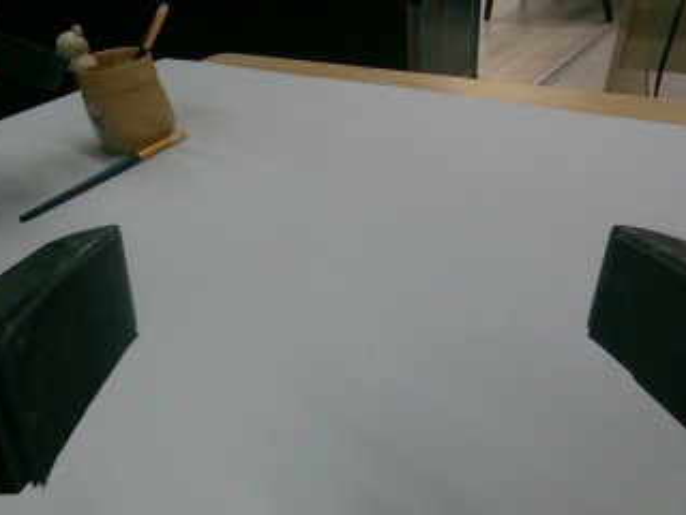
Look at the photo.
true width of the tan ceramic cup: 2.9 inches
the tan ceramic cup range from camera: 15.8 inches
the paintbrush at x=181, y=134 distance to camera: 17.4 inches
